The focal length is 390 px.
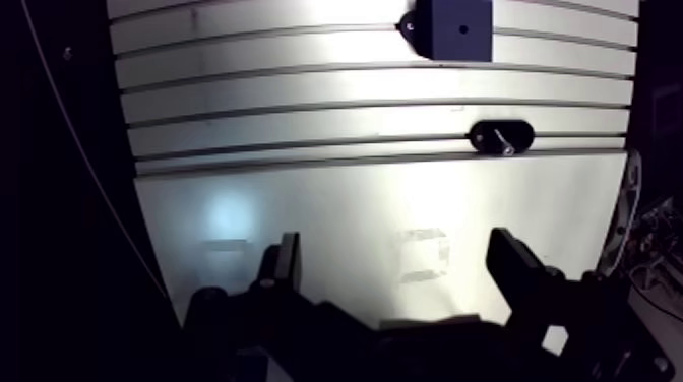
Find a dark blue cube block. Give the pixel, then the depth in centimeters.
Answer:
(454,27), 38.8 centimeters

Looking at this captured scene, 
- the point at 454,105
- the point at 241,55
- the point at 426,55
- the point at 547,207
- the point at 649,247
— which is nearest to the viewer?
the point at 426,55

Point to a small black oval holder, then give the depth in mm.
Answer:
(480, 133), 506 mm

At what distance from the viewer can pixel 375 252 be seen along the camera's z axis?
1.904 ft

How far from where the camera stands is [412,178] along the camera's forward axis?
0.53 m

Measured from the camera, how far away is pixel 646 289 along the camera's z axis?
62.56 inches

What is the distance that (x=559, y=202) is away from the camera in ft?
1.82

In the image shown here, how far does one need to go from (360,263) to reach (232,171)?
0.24 metres

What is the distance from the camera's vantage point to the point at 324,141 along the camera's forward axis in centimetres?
51.7

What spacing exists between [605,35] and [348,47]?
0.41 meters

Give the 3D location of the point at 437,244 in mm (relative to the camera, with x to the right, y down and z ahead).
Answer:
(170, 76, 580)

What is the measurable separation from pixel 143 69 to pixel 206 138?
0.429 ft

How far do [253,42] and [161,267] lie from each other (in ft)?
1.22

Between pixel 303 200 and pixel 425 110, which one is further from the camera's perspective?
pixel 303 200

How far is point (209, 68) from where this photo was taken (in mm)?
465

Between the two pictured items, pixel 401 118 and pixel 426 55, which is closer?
pixel 426 55

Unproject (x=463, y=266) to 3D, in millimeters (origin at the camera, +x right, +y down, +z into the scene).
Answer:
(223, 117, 601)

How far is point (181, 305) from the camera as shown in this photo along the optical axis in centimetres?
61.2

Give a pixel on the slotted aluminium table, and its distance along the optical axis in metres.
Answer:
(304, 111), 0.497 metres

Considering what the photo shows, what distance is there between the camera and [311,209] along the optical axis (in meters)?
0.54
